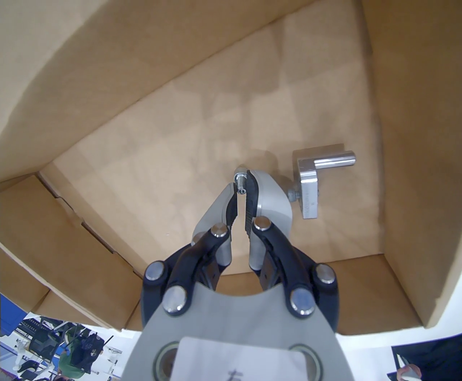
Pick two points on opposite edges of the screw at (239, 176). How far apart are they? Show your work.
Real span ≈ 2.1 cm
Endpoints: (239, 194), (240, 166)
Apparent span = sqrt((240 - 239)^2 + (194 - 166)^2) = 28 px
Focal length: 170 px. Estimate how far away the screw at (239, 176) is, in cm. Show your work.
Depth = focal length * real span / apparent span = 170 * 2.1 / 28 = 12.8 cm
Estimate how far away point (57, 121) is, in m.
0.091
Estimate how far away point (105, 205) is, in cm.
17.6
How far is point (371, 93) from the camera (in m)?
0.099
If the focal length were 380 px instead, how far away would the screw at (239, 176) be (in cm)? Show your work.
Depth = focal length * real span / apparent span = 380 * 2.1 / 28 = 28.5 cm
